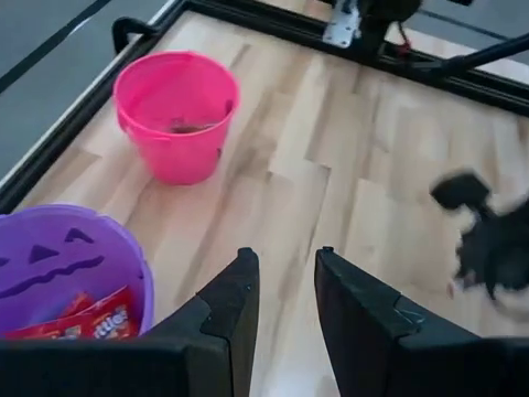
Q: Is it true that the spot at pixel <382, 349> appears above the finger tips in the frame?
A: no
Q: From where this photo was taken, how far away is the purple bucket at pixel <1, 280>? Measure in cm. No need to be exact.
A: 32
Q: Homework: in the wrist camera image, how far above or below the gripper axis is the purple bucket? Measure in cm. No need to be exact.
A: 12 down
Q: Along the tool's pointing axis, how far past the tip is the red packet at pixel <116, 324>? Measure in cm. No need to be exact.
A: 19
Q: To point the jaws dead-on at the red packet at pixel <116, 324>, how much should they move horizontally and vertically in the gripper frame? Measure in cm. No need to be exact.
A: 15 to the left / 18 down
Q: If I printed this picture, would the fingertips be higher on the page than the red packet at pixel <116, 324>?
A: yes
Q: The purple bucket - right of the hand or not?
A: no
